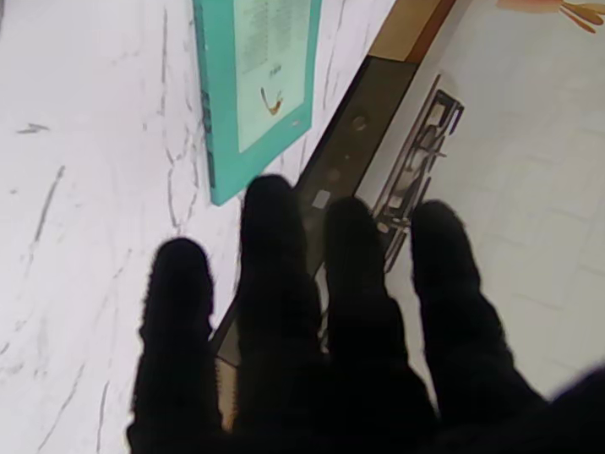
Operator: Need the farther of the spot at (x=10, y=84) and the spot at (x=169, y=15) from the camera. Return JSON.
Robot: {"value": "spot at (x=169, y=15)"}
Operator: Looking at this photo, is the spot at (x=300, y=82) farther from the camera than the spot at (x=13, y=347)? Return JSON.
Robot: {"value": true}
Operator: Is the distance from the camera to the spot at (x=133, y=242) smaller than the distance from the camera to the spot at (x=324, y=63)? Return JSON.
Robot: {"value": true}
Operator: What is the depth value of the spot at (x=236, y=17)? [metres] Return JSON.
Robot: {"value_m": 0.32}
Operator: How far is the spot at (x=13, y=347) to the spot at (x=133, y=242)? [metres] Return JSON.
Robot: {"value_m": 0.09}
